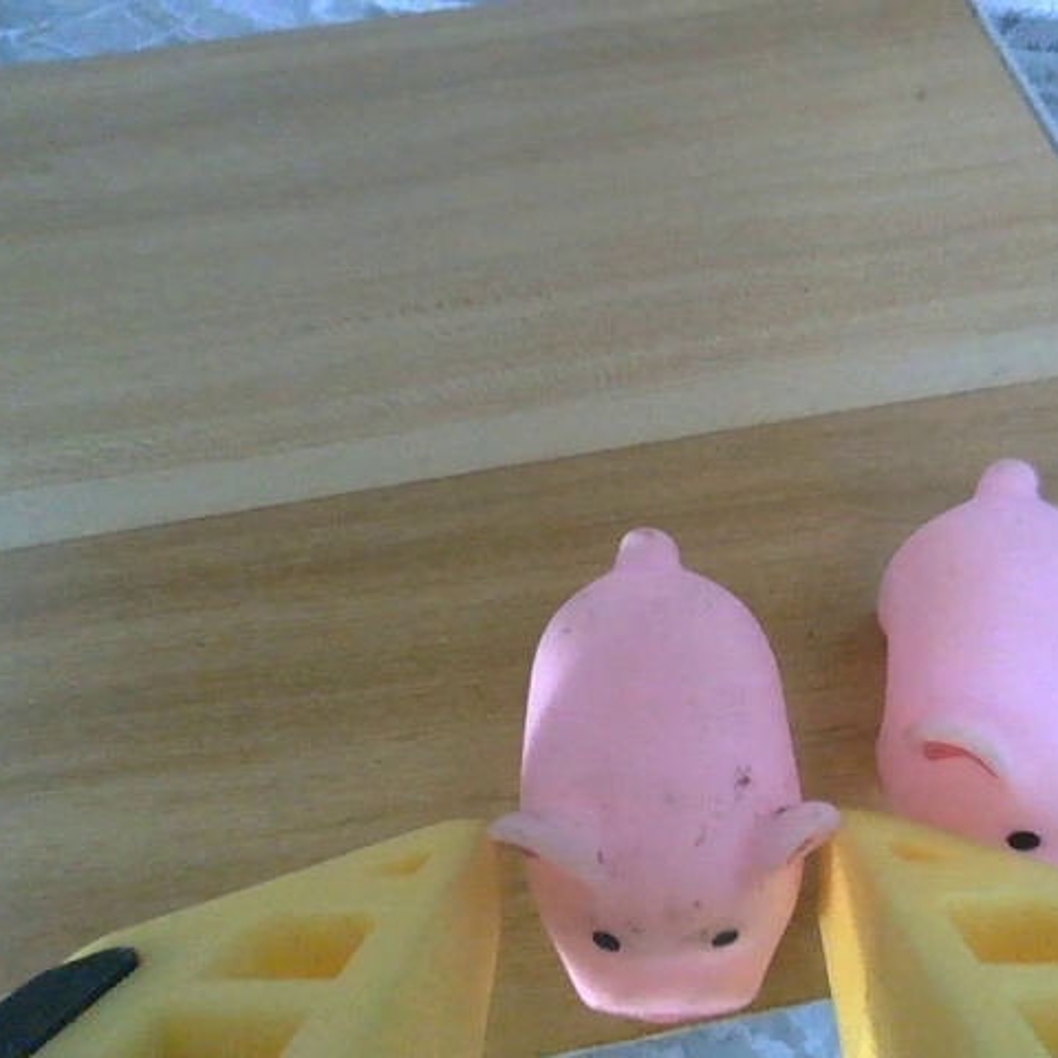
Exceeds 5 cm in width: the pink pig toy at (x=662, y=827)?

nope

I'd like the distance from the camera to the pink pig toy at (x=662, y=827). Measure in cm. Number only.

7.9

